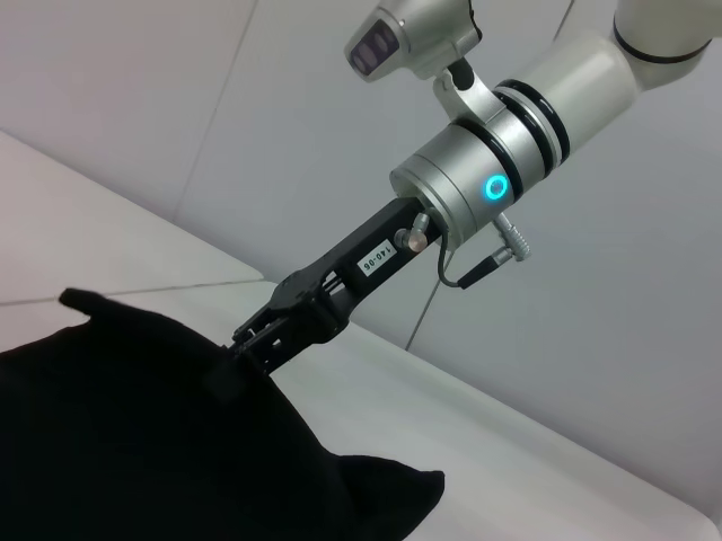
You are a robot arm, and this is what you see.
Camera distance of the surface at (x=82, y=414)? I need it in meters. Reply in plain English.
The estimated depth of the surface at (x=82, y=414) from the camera is 0.395 meters.
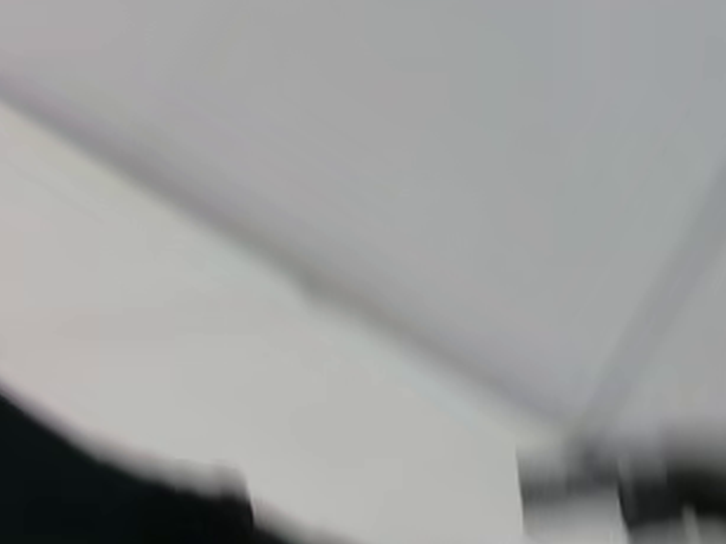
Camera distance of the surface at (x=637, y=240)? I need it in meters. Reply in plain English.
The estimated depth of the surface at (x=637, y=240) from the camera is 0.907 meters.
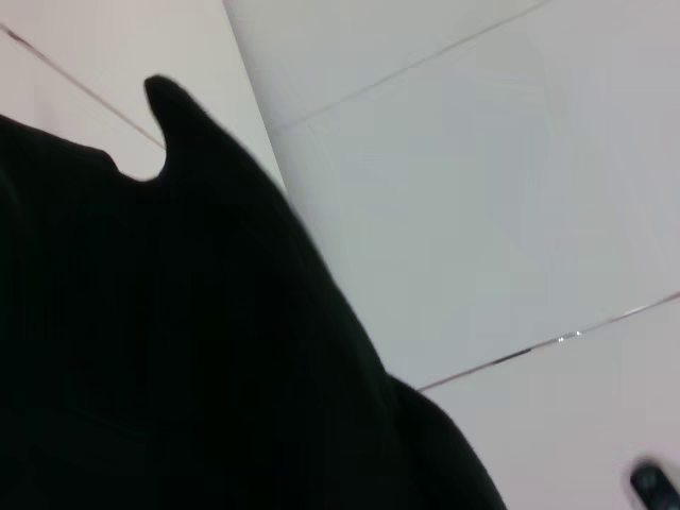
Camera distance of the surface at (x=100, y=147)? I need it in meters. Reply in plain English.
The estimated depth of the surface at (x=100, y=147) from the camera is 0.378 meters.
